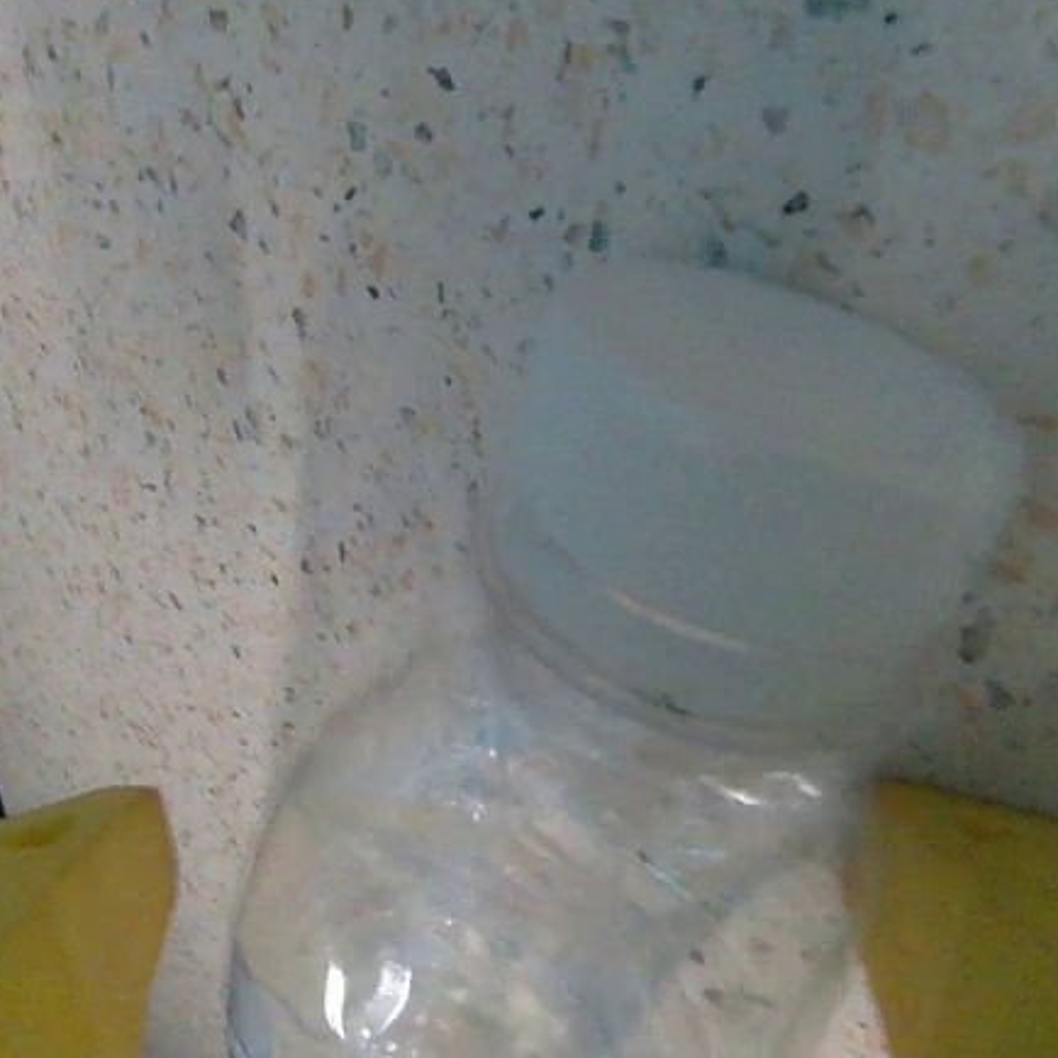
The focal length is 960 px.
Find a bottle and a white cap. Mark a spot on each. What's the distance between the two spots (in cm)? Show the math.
Bottle: pixel (569, 839), depth ~ 11.5 cm
White cap: pixel (759, 496), depth ~ 7.8 cm
Offset across the image ~ 4.4 cm
Depth offset = 11.5 - 7.8 = 3.7 cm
Distance = sqrt(offset across the image**2 + depth offset**2) = sqrt(4.4**2 + 3.7**2) = 5.7 cm
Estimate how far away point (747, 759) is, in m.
0.093
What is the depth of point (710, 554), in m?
0.082
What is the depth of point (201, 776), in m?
0.206
